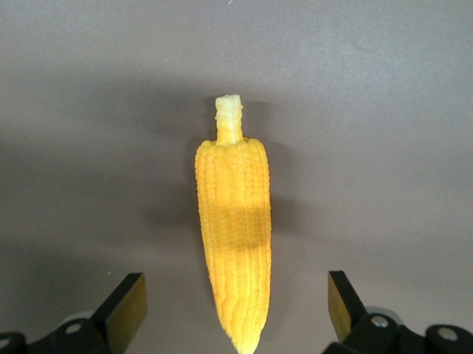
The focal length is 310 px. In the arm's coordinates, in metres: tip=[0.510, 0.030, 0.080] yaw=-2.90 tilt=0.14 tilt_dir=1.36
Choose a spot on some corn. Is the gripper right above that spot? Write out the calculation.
Corn: pixel (233, 219)
Where the gripper would land: (244, 241)
Error right in the picture ~ -0.007 m
Error up in the picture ~ 0.015 m
Picture right, in the arm's axes = (cos(yaw), sin(yaw)) = (cos(-2.90), sin(-2.90)) = (-0.971, -0.239)
Picture up, in the arm's axes = (-sin(yaw), cos(yaw)) = (0.239, -0.971)
Move = error right * picture right + error up * picture up = -0.007 * (-0.971, -0.239) + 0.015 * (0.239, -0.971) = (0.010, -0.013) m
Goal = tip + move = (0.510, 0.030) + (0.010, -0.013) = (0.520, 0.017) m
Length of the move = sqrt(0.010**2 + (-0.013)**2) = 0.016 m
Lined up (within 0.02 m)? 0.016 < 0.02, so yes
